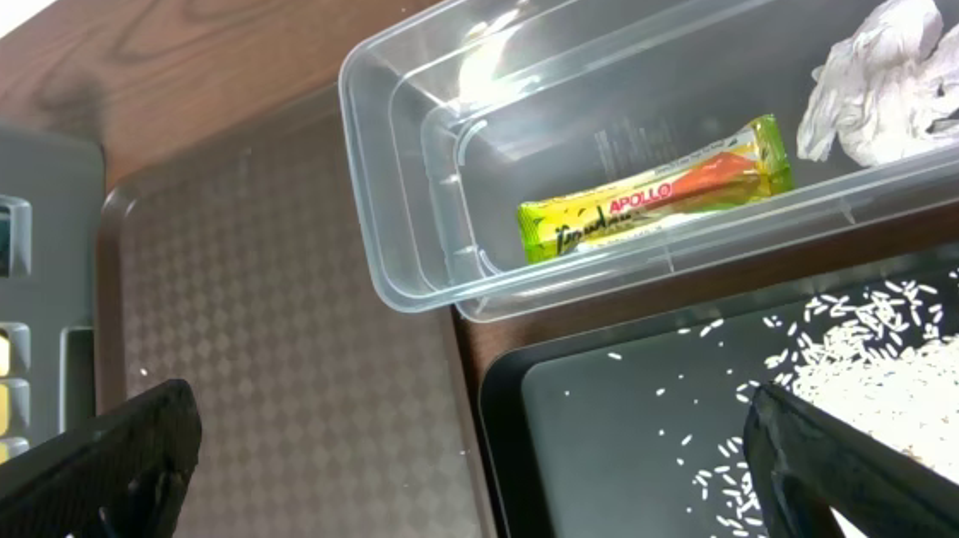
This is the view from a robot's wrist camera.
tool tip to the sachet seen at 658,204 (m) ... 0.218
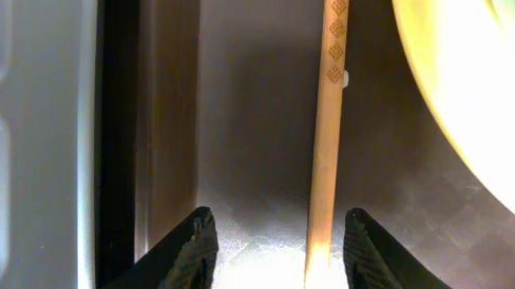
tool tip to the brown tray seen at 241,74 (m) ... 0.048
